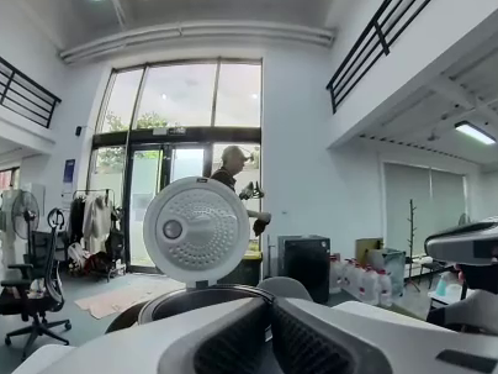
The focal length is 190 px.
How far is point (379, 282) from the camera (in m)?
2.489
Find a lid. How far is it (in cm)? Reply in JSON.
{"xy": [197, 231], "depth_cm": 49.2}
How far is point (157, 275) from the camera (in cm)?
317.1
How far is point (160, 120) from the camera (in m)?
3.482
